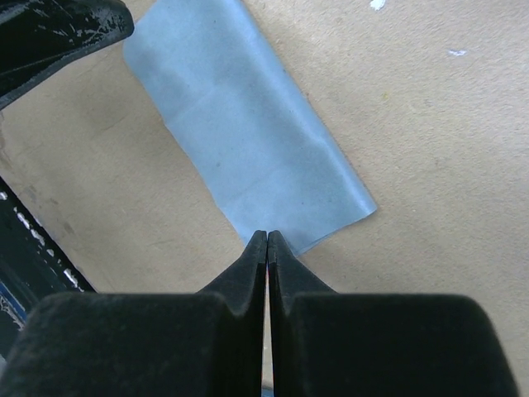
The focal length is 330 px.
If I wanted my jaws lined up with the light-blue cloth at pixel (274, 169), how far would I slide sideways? right by 4 mm
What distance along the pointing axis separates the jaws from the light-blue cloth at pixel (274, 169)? 30 mm
